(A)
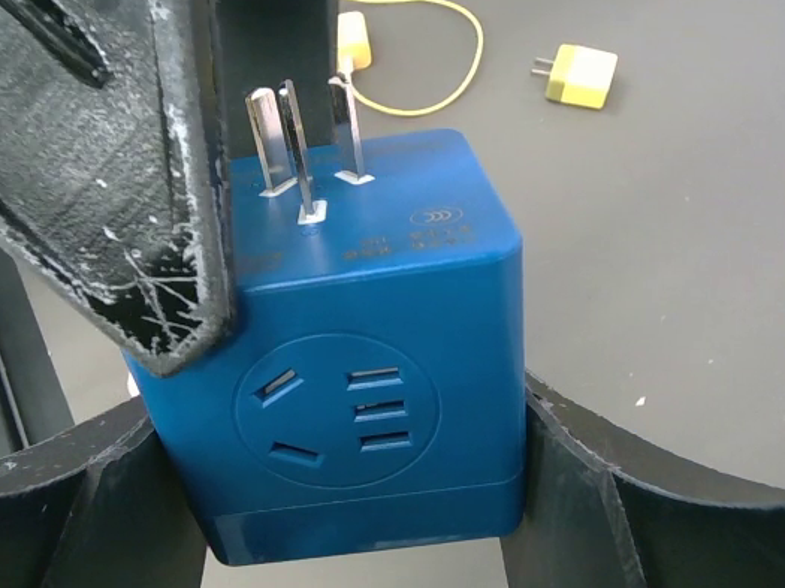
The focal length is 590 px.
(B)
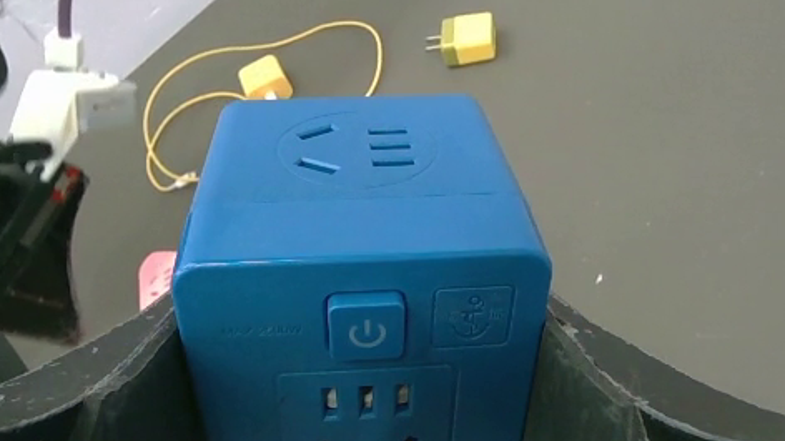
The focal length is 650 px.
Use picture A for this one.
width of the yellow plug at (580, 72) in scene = 4.6 centimeters
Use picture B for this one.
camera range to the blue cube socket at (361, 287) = 9.9 centimeters
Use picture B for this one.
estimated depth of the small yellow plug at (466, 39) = 56.4 centimeters
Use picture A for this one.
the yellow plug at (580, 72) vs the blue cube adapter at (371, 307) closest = the blue cube adapter
